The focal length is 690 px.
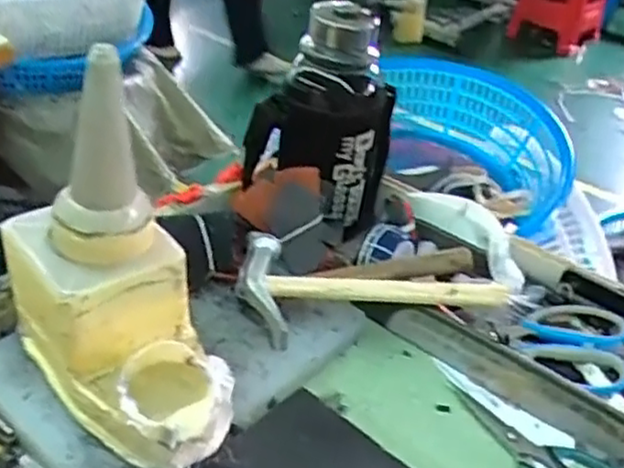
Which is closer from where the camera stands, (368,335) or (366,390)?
(366,390)

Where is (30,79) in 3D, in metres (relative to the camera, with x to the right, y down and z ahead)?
(-0.565, -0.310, 1.400)

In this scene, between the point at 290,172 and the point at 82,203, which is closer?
the point at 82,203

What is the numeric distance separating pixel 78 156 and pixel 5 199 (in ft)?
3.820

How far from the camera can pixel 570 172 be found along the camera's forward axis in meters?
1.088

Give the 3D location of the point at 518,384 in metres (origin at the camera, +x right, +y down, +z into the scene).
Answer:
(0.180, 0.131, 0.601)

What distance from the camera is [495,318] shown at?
2.132 ft

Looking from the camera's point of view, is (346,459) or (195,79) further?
(195,79)

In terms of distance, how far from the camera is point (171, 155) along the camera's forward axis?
1686 mm

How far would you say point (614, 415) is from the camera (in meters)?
0.549

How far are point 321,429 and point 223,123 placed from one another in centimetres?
215.5

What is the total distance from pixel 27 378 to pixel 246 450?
19.4 cm

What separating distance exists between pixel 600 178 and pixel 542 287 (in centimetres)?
184.1

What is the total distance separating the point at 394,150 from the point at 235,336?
27.68 inches

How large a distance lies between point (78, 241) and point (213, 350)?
0.550ft

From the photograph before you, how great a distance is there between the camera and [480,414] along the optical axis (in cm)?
61.1

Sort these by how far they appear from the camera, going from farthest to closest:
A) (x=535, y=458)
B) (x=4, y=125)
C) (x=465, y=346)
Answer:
(x=4, y=125)
(x=465, y=346)
(x=535, y=458)

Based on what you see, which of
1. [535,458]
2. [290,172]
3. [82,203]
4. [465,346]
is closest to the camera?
[82,203]

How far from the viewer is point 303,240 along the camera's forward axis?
0.710m

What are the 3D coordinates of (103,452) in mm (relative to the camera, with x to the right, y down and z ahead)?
(-156, 163, 517)

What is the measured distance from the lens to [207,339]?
616 millimetres

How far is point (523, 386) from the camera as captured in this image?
0.598 metres

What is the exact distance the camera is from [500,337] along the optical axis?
2.117 ft
